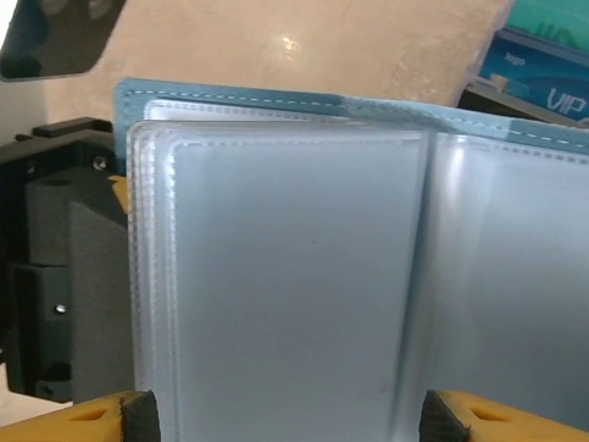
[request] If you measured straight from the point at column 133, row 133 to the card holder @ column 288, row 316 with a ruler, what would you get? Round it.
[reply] ~2 inches
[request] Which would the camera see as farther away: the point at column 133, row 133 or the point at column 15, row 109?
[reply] the point at column 15, row 109
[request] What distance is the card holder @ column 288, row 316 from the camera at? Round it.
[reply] ~4 inches
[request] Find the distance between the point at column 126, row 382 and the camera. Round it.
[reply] ~5 inches
